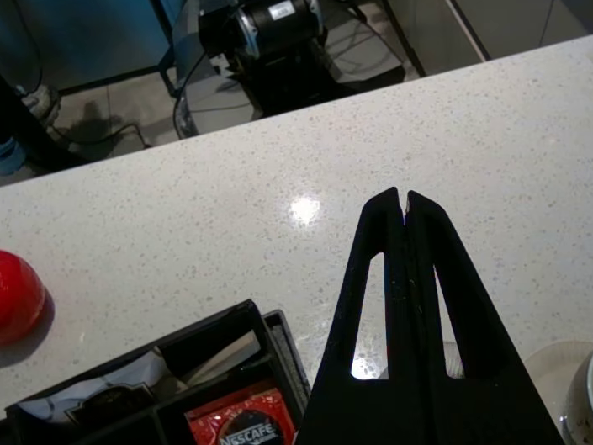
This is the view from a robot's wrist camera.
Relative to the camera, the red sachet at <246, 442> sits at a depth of 35.6 cm.
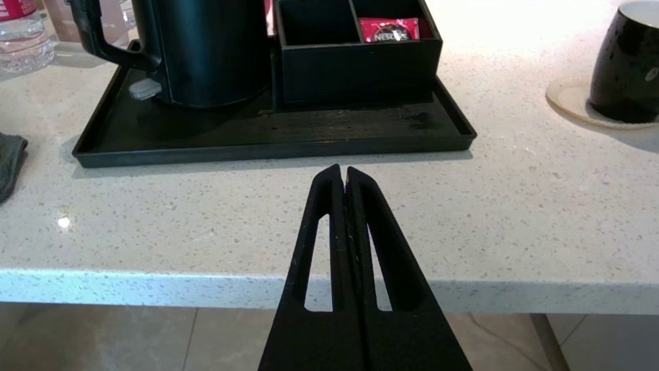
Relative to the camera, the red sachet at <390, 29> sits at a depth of 48.3 cm.
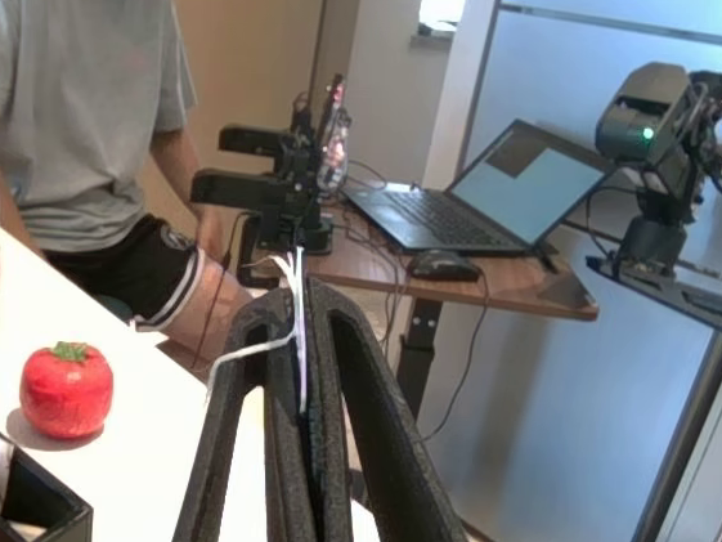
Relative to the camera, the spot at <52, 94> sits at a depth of 124.5 cm.
